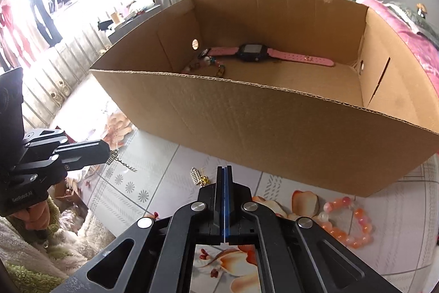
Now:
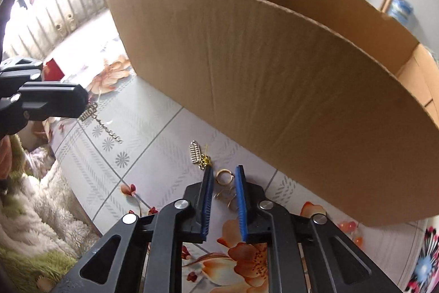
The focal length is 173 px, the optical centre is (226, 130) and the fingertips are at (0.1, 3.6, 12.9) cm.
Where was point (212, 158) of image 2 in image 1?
[209, 177]
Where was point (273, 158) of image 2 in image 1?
[258, 164]
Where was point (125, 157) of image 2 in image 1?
[145, 193]
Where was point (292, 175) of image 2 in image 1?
[278, 173]
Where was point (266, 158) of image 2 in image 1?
[251, 165]
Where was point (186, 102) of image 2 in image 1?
[180, 140]
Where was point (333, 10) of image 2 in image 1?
[280, 16]
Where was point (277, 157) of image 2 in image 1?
[261, 163]
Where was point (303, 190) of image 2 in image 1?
[290, 182]
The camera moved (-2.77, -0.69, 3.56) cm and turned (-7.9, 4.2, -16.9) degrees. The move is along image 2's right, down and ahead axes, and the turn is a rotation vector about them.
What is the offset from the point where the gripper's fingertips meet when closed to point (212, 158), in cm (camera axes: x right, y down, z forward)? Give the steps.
In image 1: (209, 177)
Lens distortion: small
With the camera's turn undone = (209, 177) rotated by (7.9, -4.2, 16.9) degrees = (187, 144)
Parallax in x = 187 - 212 = -25 px
Pixels from centre = 187 - 226 = -39 px
Depth = (focal length * move right - pixels from centre * move ahead) / parallax = (173 * (-2.77) - (-39) * 3.56) / (-25) = (-479.21 - (-138.84)) / (-25) = -340.37 / (-25) = 13.6 cm
Right of the camera = (x - centre x) * depth / focal length = (212 - 226) * 13.6 / 173 = -1.1 cm
Down from the camera = (y - centre y) * depth / focal length = (158 - 130) * 13.6 / 173 = 2.2 cm
Offset = (right, down, depth) - fingertips = (-1.1, 2.2, 13.6) - (0.1, 3.6, 12.9) = (-1.2, -1.4, 0.7) cm
Would the fingertips close on that exact spot? maybe
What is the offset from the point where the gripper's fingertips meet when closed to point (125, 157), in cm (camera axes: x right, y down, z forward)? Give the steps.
In image 1: (145, 193)
Lens distortion: too large to triangulate
Depth: about 13.1 cm
Right of the camera: about -8.8 cm
Down from the camera: about 2.4 cm
Offset = (right, down, depth) - fingertips = (-8.8, 2.4, 13.1) - (0.1, 3.6, 12.9) = (-8.9, -1.2, 0.2) cm
Would the fingertips close on that exact spot? no
